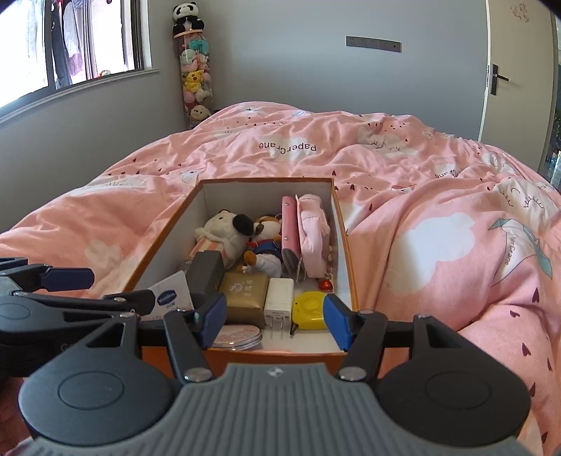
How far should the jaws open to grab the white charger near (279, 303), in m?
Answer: 0.032 m
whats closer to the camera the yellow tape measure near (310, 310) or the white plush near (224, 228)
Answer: The yellow tape measure
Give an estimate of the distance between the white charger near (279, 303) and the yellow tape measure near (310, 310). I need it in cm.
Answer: 4.0 cm
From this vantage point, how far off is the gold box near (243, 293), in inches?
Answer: 12.1 in
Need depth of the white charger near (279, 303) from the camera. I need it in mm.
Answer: 306 mm
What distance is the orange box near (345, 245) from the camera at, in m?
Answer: 0.275 m
